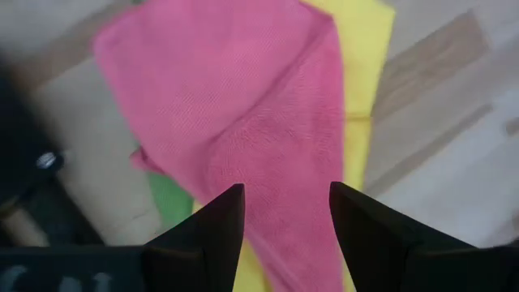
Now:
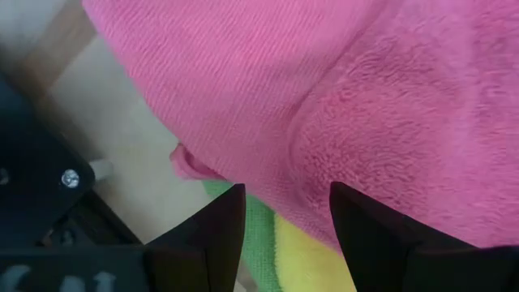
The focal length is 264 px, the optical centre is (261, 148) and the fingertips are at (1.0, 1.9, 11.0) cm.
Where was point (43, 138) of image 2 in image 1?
[29, 127]
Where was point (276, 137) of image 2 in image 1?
[200, 153]
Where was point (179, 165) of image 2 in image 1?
[138, 161]
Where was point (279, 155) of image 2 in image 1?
[201, 165]
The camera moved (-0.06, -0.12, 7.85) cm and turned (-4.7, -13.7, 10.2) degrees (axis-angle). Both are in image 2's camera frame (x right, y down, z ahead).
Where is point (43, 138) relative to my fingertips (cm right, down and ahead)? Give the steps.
Same point in image 1: (29, 127)
Lens distortion: small
Without the rotation = (29, 127) rotated by (4.7, 13.7, -10.2) degrees = (120, 140)
Parallax in x = 120 − 43 = 77 px
Pixels from centre = 120 − 261 = -141 px
Depth = (focal length × move right − pixels from centre × move ahead) ÷ parallax = (264 × (-0.06) − (-141) × 7.85) ÷ 77 = (-15.84 − (-1106.85)) ÷ 77 = 1091.01 ÷ 77 = 14.2 cm
Right of the camera ≈ -11.9 cm
Down from the camera ≈ -0.6 cm
From the fingertips = (right, down, depth) − fingertips = (-11.9, -0.6, 14.2) − (1.0, 1.9, 11.0) = (-12.9, -2.5, 3.2) cm
Would closing now pinch that exact spot? no
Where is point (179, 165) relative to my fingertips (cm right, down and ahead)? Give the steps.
Same point in image 1: (138, 161)
Lens distortion: small
Without the rotation = (138, 161) rotated by (4.7, 13.7, -10.2) degrees = (210, 154)
Parallax in x = 210 − 179 = 31 px
Pixels from centre = 210 − 261 = -51 px
Depth = (focal length × move right − pixels from centre × move ahead) ÷ parallax = (264 × (-0.06) − (-51) × 7.85) ÷ 31 = (-15.84 − (-400.35)) ÷ 31 = 384.51 ÷ 31 = 12.4 cm
Right of the camera = (x − centre x) × depth ÷ focal length = (179 − 261) × 12.4 ÷ 264 = -3.9 cm
Down from the camera = (y − centre y) × depth ÷ focal length = (165 − 148) × 12.4 ÷ 264 = 0.8 cm
From the fingertips = (right, down, depth) − fingertips = (-3.9, 0.8, 12.4) − (1.0, 1.9, 11.0) = (-4.9, -1.1, 1.4) cm
Would closing now pinch that exact spot? no
